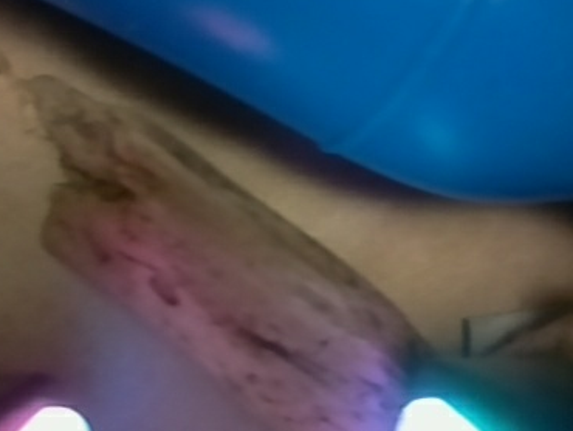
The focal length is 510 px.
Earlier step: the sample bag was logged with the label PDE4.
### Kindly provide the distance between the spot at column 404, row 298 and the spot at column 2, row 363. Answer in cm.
~5.7 cm.

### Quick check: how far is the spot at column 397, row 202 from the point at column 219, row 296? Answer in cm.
~3.0 cm.

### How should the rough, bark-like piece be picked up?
Grip it gently across its narrower width, away from the jagged end, in case it crumbles.

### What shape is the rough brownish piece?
It is long and roughly straight-sided, with a jagged, notched end.

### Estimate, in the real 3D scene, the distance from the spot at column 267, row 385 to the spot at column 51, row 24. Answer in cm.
~5.3 cm.

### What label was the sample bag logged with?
The sample bag was logged with the label PDE4.

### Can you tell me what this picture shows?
It is a blurry close-up of a rough, brownish piece that looks like wood or bark on a tan surface, with a smooth blue object above it and two bright glowing spots along the bottom edge.

